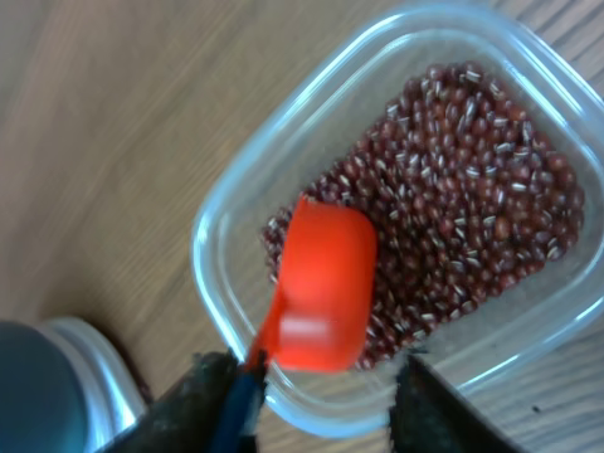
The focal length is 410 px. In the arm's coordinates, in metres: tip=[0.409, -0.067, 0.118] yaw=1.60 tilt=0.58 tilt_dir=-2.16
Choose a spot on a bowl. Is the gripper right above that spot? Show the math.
Bowl: pixel (334, 404)
Where the gripper would land: (425, 284)
Gap right in the picture ≈ -0.026 m
Gap up in the picture ≈ -0.046 m
Picture right, in the arm's axes = (cos(yaw), sin(yaw)) = (cos(1.60), sin(1.60)) = (-0.029, 1.000)
Picture up, in the arm's axes = (-sin(yaw), cos(yaw)) = (-1.000, -0.029)
Move = gap right × picture right + gap up × picture up = -0.026 × (-0.029, 1.000) + (-0.046) × (-1.000, -0.029) = (0.047, -0.025) m
Goal = tip + move = (0.409, -0.067) + (0.047, -0.025) = (0.456, -0.092) m
Distance to move = √(0.047² + (-0.025)²) = 0.053 m
Lined up (within 0.02 m)? 0.053 ≥ 0.02, so no
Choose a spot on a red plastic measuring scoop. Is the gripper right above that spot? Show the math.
Red plastic measuring scoop: pixel (312, 334)
Where the gripper would land: (425, 284)
Gap right in the picture ≈ -0.026 m
Gap up in the picture ≈ -0.009 m
Picture right, in the arm's axes = (cos(yaw), sin(yaw)) = (cos(1.60), sin(1.60)) = (-0.029, 1.000)
Picture up, in the arm's axes = (-sin(yaw), cos(yaw)) = (-1.000, -0.029)
Move = gap right × picture right + gap up × picture up = -0.026 × (-0.029, 1.000) + (-0.009) × (-1.000, -0.029) = (0.010, -0.026) m
Goal = tip + move = (0.409, -0.067) + (0.010, -0.026) = (0.419, -0.093) m
Distance to move = √(0.010² + (-0.026)²) = 0.028 m
Lined up (within 0.02 m)? 0.028 ≥ 0.02, so no
